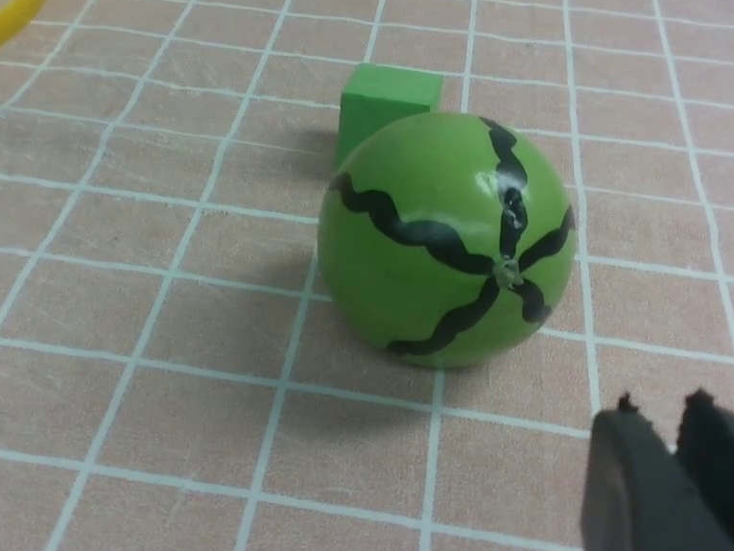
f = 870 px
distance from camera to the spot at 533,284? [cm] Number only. 24.3
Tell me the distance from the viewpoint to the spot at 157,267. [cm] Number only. 31.2
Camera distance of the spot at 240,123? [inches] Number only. 15.0
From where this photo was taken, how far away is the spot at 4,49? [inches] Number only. 16.2
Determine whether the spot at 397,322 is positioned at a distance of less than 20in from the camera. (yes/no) Yes
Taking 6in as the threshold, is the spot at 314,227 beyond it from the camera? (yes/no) Yes
